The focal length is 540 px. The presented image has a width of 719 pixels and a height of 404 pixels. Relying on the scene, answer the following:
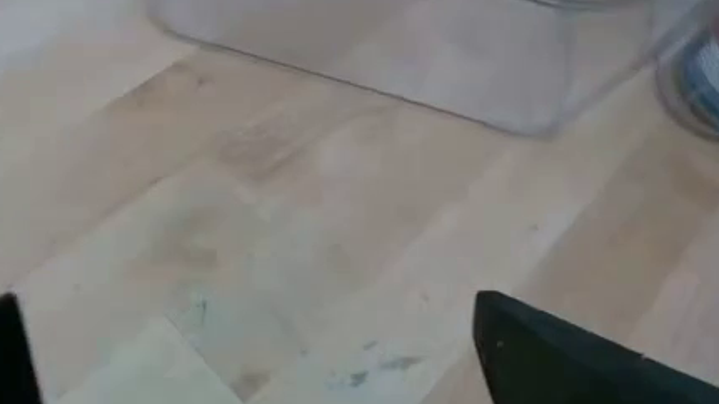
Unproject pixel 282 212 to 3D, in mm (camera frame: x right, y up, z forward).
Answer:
(-34, -5, 234)

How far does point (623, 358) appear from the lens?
7.8 centimetres

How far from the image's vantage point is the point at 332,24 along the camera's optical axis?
29.2cm

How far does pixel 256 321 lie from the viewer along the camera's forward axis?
20.9 centimetres

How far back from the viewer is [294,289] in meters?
0.219

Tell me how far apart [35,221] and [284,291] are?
0.345 feet

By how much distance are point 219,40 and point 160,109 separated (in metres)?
0.051

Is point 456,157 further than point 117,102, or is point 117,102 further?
point 456,157

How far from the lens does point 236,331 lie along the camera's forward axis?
8.09 inches

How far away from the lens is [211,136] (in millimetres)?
243

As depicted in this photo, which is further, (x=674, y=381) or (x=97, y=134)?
(x=97, y=134)

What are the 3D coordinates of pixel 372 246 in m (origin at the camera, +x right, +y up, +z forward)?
(0.005, -0.019, 0.237)

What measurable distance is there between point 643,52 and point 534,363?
0.307m

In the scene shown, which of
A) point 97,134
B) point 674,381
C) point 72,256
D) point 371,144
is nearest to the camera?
point 674,381

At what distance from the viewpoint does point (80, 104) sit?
23.4 cm

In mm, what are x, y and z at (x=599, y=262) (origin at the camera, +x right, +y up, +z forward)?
(110, -28, 261)

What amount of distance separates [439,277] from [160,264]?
0.385 feet

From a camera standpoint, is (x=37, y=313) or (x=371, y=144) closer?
(x=37, y=313)

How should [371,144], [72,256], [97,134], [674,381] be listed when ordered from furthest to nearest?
[371,144]
[97,134]
[72,256]
[674,381]

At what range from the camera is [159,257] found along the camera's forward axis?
21.1 cm

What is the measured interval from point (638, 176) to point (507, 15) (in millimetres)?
116

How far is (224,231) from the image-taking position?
22.4cm

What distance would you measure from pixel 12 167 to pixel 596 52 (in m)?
0.312
